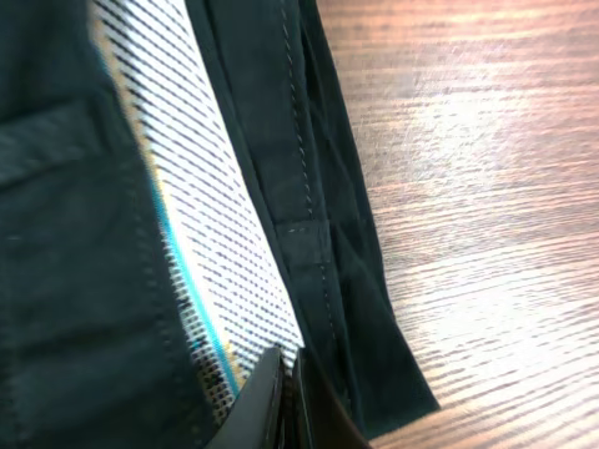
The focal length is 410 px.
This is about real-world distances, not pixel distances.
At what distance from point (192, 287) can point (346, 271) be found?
0.053 metres

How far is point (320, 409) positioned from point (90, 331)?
0.323ft

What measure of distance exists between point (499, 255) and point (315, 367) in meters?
0.121

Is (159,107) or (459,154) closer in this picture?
(159,107)

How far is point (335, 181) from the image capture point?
14.2cm

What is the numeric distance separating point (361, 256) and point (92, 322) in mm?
94

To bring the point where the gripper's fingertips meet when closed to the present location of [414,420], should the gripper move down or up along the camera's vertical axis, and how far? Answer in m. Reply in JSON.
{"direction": "down", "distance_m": 0.047}

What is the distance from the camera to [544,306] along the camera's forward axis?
0.595 feet

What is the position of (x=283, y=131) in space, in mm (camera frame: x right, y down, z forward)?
(-5, -30, 133)

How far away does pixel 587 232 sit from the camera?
0.182 metres

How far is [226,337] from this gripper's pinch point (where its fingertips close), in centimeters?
4.5

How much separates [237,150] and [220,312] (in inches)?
2.10

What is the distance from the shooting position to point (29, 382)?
0.420ft

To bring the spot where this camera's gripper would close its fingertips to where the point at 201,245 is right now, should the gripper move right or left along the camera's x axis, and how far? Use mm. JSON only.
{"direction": "left", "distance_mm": 29}

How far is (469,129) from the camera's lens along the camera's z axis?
6.17 inches

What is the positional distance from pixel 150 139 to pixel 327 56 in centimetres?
6.4

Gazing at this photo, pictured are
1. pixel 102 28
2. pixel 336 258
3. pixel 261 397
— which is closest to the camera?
pixel 261 397

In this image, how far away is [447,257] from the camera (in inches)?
6.40

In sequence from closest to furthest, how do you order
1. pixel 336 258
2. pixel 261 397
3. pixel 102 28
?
pixel 261 397, pixel 102 28, pixel 336 258

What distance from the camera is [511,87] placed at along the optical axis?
159 mm

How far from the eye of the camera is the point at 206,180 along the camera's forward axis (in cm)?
12.9

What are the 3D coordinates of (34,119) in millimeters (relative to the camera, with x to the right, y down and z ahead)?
(-81, -32, 121)

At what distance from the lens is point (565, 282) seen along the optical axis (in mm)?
183

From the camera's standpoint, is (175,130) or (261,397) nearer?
(261,397)

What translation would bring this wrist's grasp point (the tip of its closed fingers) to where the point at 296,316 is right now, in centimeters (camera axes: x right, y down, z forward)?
(0.2, -0.3, 4.1)

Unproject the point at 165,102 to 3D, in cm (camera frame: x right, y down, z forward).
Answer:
(-4.2, -3.8, 12.5)
